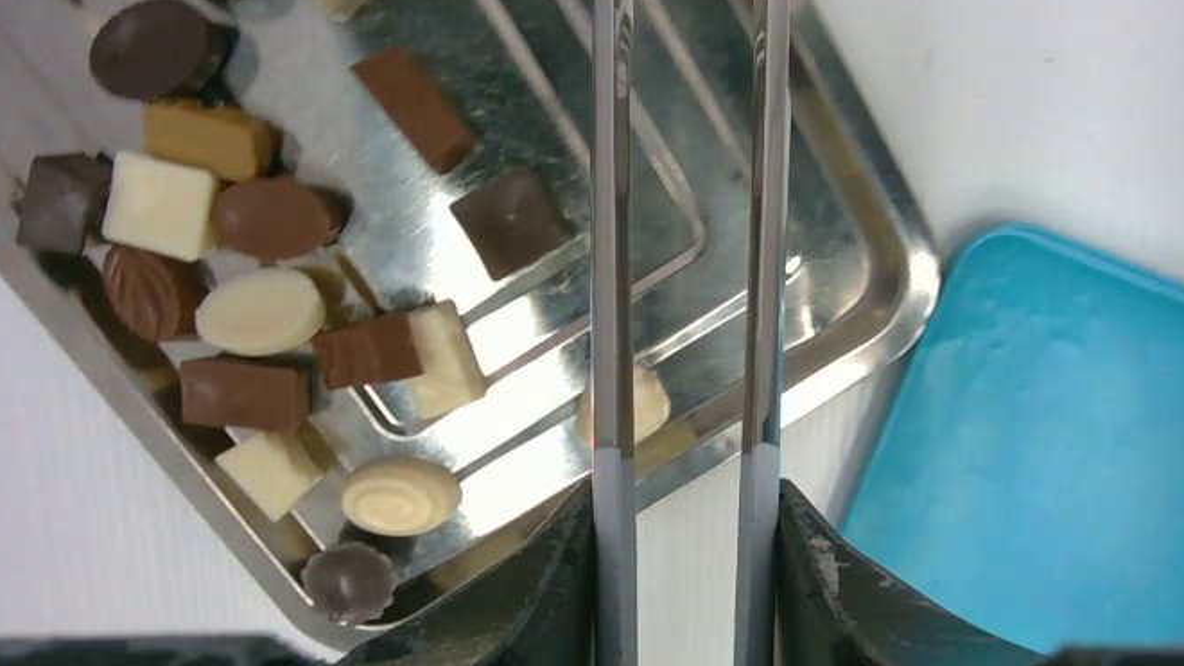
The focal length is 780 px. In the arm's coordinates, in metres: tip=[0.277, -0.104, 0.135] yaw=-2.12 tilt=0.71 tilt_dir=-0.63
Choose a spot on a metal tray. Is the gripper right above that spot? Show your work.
Metal tray: at (492, 17)
Going straight down, the gripper lands at: (666, 387)
Offset right in the image ≈ -0.053 m
Offset up in the image ≈ 0.119 m
Image right, in the arm's axes = (cos(yaw), sin(yaw)) = (cos(-2.12), sin(-2.12)) = (-0.522, -0.853)
Image up, in the arm's axes = (-sin(yaw), cos(yaw)) = (0.853, -0.522)
Move = offset right · image right + offset up · image up = -0.053 · (-0.522, -0.853) + 0.119 · (0.853, -0.522) = (0.129, -0.017) m
Goal = tip + move = (0.277, -0.104) + (0.129, -0.017) = (0.406, -0.121) m
Length of the move = √(0.129² + (-0.017)²) = 0.130 m
Lined up (within 0.02 m)? 0.130 ≥ 0.02, so no
